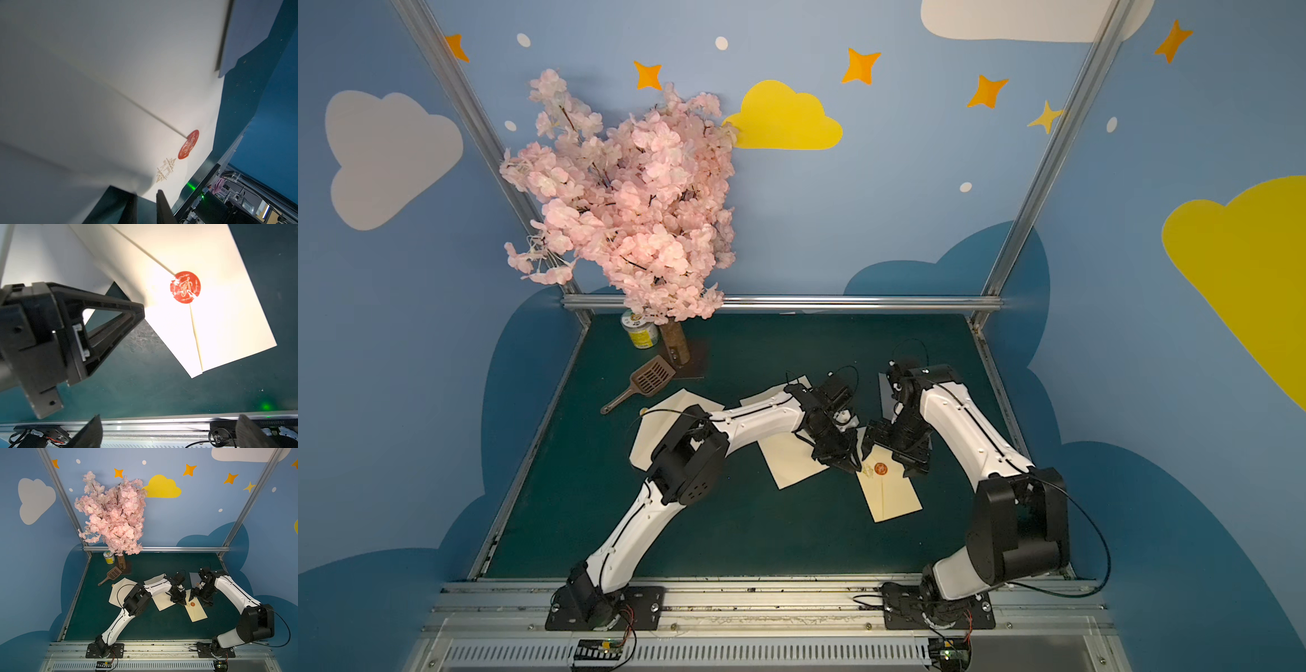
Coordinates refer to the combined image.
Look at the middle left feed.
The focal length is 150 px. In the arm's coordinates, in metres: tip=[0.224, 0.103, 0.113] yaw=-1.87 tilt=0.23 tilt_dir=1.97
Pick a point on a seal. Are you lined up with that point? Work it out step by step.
Seal: at (184, 287)
Spot straight below the gripper: (182, 330)
Error right in the image: about -0.001 m
Error up in the image: about 0.049 m
Image right, in the arm's axes = (cos(yaw), sin(yaw)) = (cos(-1.87), sin(-1.87)) = (-0.295, -0.956)
Image up, in the arm's axes = (-sin(yaw), cos(yaw)) = (0.956, -0.295)
Move = error right * image right + error up * image up = -0.001 * (-0.295, -0.956) + 0.049 * (0.956, -0.295) = (0.047, -0.013) m
Target = tip + move = (0.224, 0.103) + (0.047, -0.013) = (0.271, 0.090) m
Length of the move = sqrt(0.047^2 + (-0.013)^2) = 0.049 m
Lined up (within 0.02 m)? 0.049 >= 0.02, so no
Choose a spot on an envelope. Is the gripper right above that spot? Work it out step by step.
Envelope: at (230, 318)
Spot straight below the gripper: (182, 330)
Error right in the image: about 0.050 m
Error up in the image: about 0.020 m
Image right, in the arm's axes = (cos(yaw), sin(yaw)) = (cos(-1.87), sin(-1.87)) = (-0.295, -0.956)
Image up, in the arm's axes = (-sin(yaw), cos(yaw)) = (0.956, -0.295)
Move = error right * image right + error up * image up = 0.050 * (-0.295, -0.956) + 0.020 * (0.956, -0.295) = (0.004, -0.054) m
Target = tip + move = (0.224, 0.103) + (0.004, -0.054) = (0.228, 0.049) m
Length of the move = sqrt(0.004^2 + (-0.054)^2) = 0.054 m
Lined up (within 0.02 m)? 0.054 >= 0.02, so no
